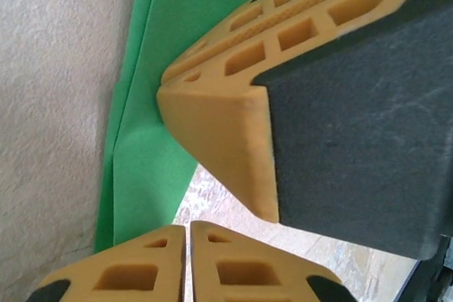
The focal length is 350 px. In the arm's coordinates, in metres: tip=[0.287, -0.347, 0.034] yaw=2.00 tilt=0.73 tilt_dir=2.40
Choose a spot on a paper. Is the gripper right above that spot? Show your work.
Paper: pixel (204, 4)
Going straight down, the gripper lands at: (153, 215)
Error right in the image ~ 0.016 m
Error up in the image ~ 0.062 m
Image right, in the arm's axes = (cos(yaw), sin(yaw)) = (cos(2.00), sin(2.00)) = (-0.416, 0.909)
Image up, in the arm's axes = (-sin(yaw), cos(yaw)) = (-0.909, -0.416)
Move = error right * image right + error up * image up = 0.016 * (-0.416, 0.909) + 0.062 * (-0.909, -0.416) = (-0.063, -0.011) m
Target = tip + move = (0.287, -0.347) + (-0.063, -0.011) = (0.224, -0.358) m
Distance to move = sqrt((-0.063)**2 + (-0.011)**2) = 0.064 m
Lined up (within 0.02 m)? 0.064 >= 0.02, so no
